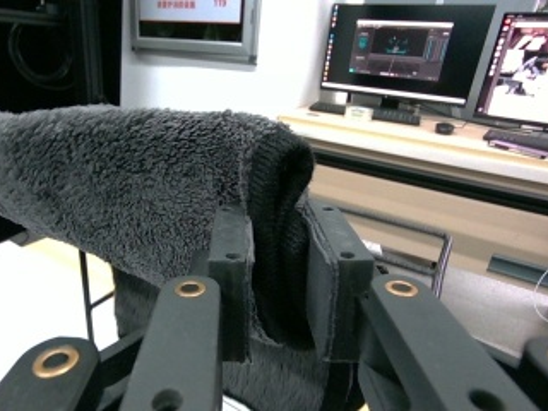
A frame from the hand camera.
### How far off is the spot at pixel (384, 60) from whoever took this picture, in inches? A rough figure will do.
64 inches or so.

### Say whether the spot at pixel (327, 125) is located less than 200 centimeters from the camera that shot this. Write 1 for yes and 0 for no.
1

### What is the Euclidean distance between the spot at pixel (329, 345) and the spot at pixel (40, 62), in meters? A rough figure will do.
About 1.72 meters, straight-line.

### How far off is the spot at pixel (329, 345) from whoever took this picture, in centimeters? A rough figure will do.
It's roughly 8 centimeters from the lens.

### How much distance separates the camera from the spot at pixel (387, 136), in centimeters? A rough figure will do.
Approximately 130 centimeters.

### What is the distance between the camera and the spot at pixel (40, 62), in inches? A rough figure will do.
The camera is 55 inches from the spot at pixel (40, 62).

